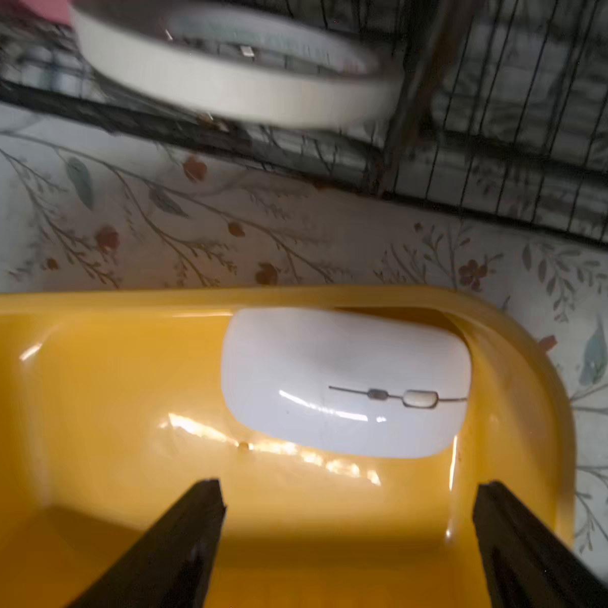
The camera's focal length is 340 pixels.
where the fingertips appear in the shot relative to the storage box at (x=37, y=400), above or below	below
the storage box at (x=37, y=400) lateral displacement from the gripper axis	15.9cm left
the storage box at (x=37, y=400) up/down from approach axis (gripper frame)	3.1cm down
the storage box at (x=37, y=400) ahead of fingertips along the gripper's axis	6.7cm
